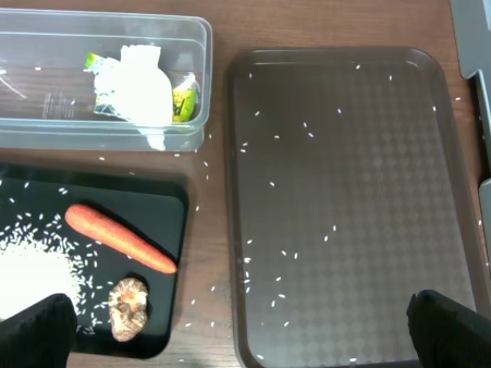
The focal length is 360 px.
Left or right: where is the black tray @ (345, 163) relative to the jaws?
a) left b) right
b)

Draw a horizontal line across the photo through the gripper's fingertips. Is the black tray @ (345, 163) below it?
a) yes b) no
b)

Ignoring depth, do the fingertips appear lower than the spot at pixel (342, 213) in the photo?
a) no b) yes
b)

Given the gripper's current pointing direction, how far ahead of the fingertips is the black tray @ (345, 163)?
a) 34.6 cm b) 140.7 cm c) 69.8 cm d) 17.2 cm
a)

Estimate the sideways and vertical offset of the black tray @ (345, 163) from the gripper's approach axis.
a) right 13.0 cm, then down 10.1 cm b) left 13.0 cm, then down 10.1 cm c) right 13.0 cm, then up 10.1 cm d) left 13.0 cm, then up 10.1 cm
a)

